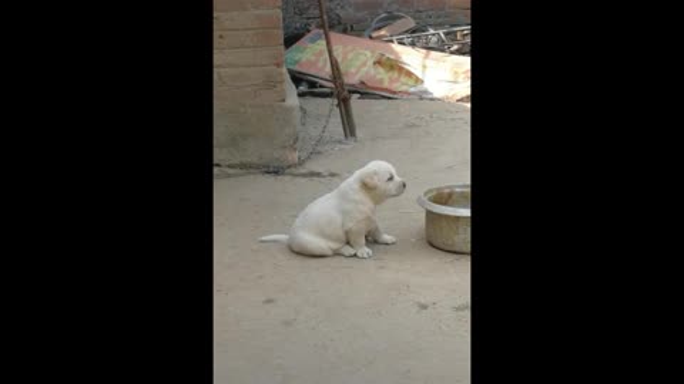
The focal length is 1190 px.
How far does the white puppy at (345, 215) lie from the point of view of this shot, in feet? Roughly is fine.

9 ft

